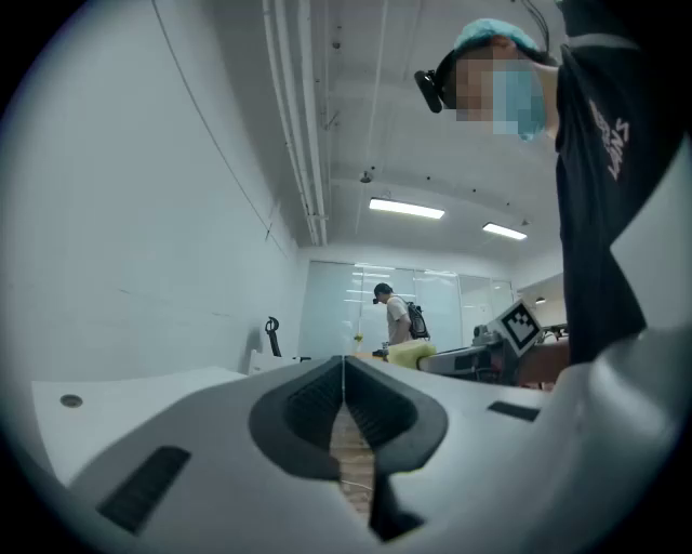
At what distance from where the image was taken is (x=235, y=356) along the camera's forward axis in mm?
1286

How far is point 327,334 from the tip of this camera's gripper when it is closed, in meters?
2.843

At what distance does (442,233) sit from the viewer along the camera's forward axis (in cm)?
358.1

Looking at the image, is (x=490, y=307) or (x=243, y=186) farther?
(x=490, y=307)

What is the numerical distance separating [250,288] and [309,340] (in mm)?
1539

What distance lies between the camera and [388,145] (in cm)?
209.5

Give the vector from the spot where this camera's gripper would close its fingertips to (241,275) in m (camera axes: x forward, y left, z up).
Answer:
(1.310, 1.008, 0.073)

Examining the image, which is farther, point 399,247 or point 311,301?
point 399,247

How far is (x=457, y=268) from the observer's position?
3.341 metres

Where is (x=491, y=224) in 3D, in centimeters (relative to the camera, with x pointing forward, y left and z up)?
(217.2, -251.1, 91.0)

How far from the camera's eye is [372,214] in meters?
3.400

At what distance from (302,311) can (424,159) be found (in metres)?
3.380

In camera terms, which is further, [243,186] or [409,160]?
[409,160]

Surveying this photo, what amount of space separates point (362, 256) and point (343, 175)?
155.9 centimetres

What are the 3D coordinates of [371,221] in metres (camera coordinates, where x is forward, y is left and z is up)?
(3.515, -0.585, 1.260)

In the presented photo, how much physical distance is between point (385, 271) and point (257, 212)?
2471 mm

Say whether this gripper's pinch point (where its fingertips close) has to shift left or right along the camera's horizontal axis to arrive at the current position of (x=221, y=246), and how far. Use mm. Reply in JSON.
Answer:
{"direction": "left", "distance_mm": 989}

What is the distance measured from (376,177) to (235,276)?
2.593m

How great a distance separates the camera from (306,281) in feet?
9.930

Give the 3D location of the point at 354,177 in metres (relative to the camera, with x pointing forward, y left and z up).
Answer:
(2.509, -0.149, 1.688)

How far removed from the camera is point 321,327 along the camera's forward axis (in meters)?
2.797

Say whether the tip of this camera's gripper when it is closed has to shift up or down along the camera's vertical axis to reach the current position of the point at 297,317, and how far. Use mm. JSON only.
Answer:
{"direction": "down", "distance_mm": 660}

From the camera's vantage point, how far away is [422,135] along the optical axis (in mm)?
1860

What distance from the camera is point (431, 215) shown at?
2.260m

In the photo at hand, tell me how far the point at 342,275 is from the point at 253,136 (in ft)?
8.240

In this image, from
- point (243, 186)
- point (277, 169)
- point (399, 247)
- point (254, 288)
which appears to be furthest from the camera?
point (399, 247)

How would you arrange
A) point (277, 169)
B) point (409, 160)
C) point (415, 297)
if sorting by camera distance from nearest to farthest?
point (277, 169)
point (409, 160)
point (415, 297)
